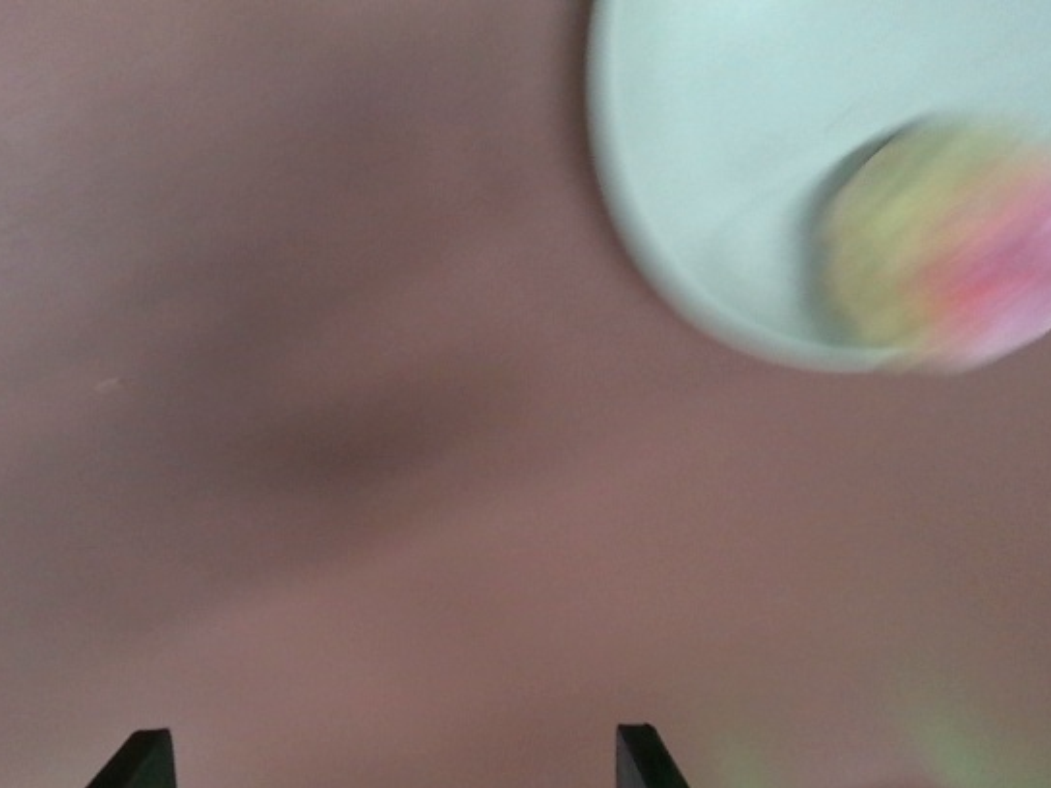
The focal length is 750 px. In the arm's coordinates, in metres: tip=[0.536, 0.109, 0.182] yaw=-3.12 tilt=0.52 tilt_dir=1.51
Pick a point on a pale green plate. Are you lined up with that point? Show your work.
Pale green plate: at (690, 136)
Going straight down, the gripper lands at: (432, 352)
Gap right in the picture ~ 0.090 m
Gap up in the picture ~ 0.087 m
Picture right, in the arm's axes = (cos(yaw), sin(yaw)) = (cos(-3.12), sin(-3.12)) = (-1.000, -0.022)
Picture up, in the arm's axes = (-sin(yaw), cos(yaw)) = (0.022, -1.000)
Move = gap right * picture right + gap up * picture up = 0.090 * (-1.000, -0.022) + 0.087 * (0.022, -1.000) = (-0.088, -0.089) m
Target = tip + move = (0.536, 0.109) + (-0.088, -0.089) = (0.448, 0.020) m
Distance to move = sqrt((-0.088)**2 + (-0.089)**2) = 0.125 m
Lined up (within 0.02 m)? 0.125 >= 0.02, so no
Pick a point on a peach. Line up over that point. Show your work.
Peach: at (943, 242)
Going straight down, the gripper lands at: (432, 352)
Gap right in the picture ~ 0.175 m
Gap up in the picture ~ 0.057 m
Picture right, in the arm's axes = (cos(yaw), sin(yaw)) = (cos(-3.12), sin(-3.12)) = (-1.000, -0.022)
Picture up, in the arm's axes = (-sin(yaw), cos(yaw)) = (0.022, -1.000)
Move = gap right * picture right + gap up * picture up = 0.175 * (-1.000, -0.022) + 0.057 * (0.022, -1.000) = (-0.174, -0.061) m
Target = tip + move = (0.536, 0.109) + (-0.174, -0.061) = (0.362, 0.048) m
Distance to move = sqrt((-0.174)**2 + (-0.061)**2) = 0.184 m
Already lined up (within 0.02 m)? 0.184 >= 0.02, so no
